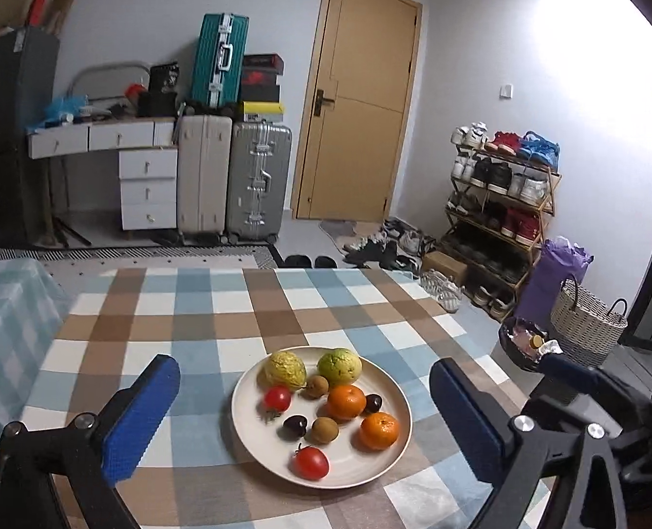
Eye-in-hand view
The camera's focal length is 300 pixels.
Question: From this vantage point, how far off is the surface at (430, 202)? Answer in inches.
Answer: Its depth is about 93.0 in.

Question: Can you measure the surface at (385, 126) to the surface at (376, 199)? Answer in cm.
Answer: It's about 67.4 cm.

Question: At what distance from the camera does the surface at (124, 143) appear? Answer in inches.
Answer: The depth is 50.2 in.

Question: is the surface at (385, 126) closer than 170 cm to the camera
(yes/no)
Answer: no

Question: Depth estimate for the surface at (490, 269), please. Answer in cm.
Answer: 152.8 cm from the camera.

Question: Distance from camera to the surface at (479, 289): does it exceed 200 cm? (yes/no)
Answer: no

